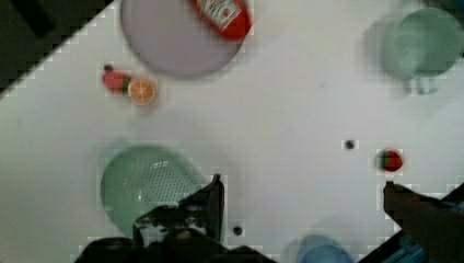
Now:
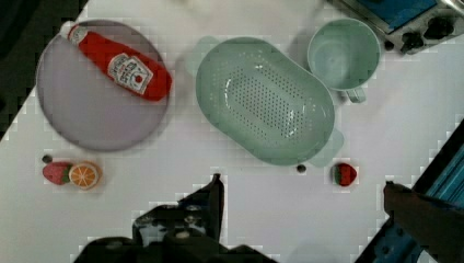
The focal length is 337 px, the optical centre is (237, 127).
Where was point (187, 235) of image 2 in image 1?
on the gripper
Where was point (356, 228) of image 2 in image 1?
out of view
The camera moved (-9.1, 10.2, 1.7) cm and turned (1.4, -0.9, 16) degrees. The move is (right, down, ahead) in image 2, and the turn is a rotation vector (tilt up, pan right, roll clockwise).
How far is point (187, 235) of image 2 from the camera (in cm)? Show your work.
In image 1: it moves with the camera, so can't triangulate
Depth by eye ≈ 10.1 cm
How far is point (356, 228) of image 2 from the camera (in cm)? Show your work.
In image 1: out of view, so can't triangulate
Depth by eye ≈ 65.1 cm
